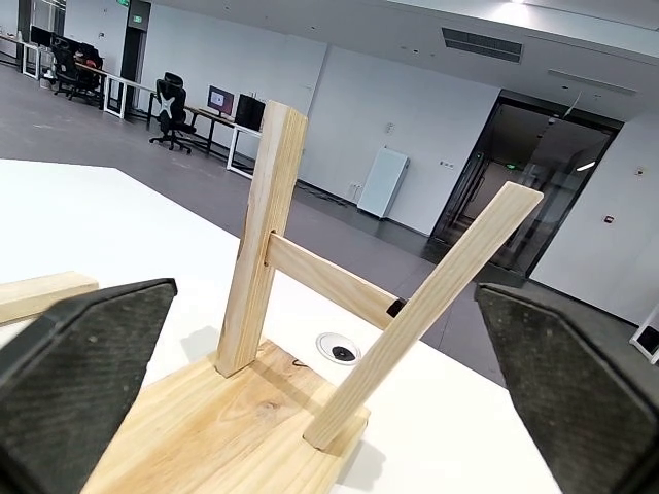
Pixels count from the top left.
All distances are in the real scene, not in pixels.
### Can you measure pixel 41,240 to pixel 233,420?
346 mm

### By what amount is pixel 41,240 deeper than pixel 528,364?
299 mm

### is pixel 233,420 closer than 100 mm to the camera
no

### pixel 186,410 vs pixel 350,343, which is further away
pixel 350,343

### depth from camera for pixel 78,249
382 mm

